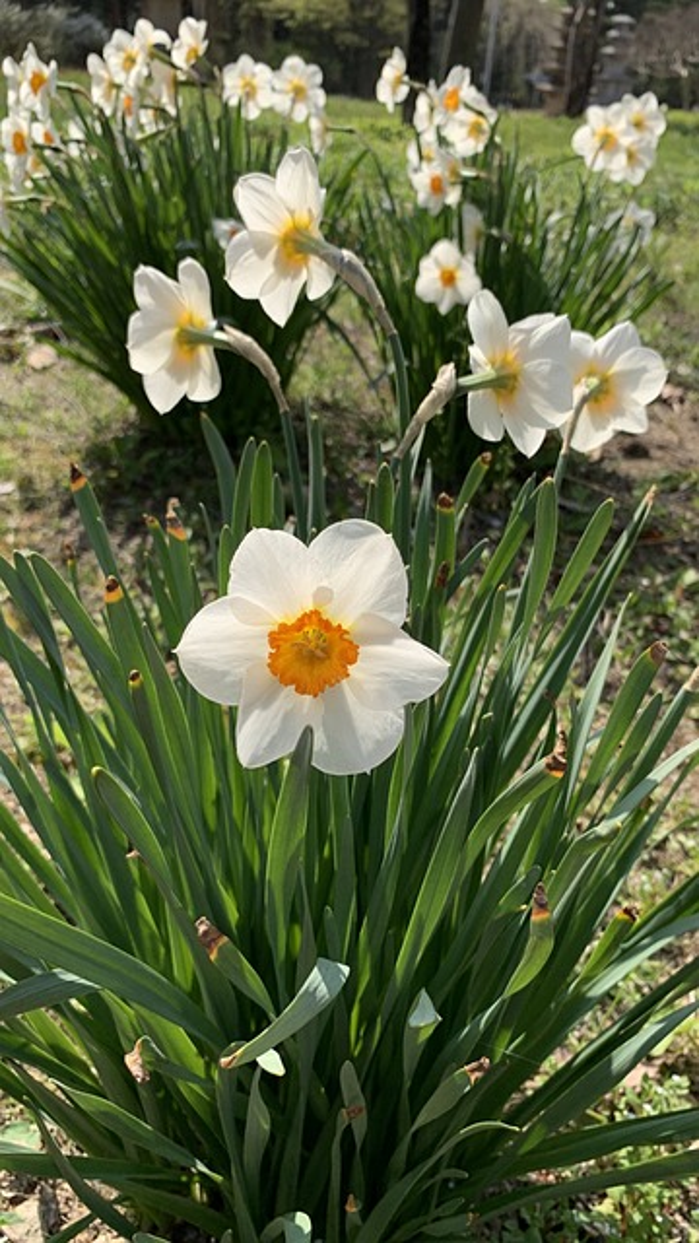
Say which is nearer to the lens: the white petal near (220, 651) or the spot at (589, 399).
the white petal near (220, 651)
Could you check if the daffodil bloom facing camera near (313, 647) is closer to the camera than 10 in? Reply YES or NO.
NO
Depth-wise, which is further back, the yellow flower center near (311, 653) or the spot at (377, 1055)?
the spot at (377, 1055)
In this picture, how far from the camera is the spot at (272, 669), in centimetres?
approx. 52.0 cm
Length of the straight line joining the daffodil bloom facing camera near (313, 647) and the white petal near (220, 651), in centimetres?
approx. 2.8 cm
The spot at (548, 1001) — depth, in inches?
approx. 25.4 in
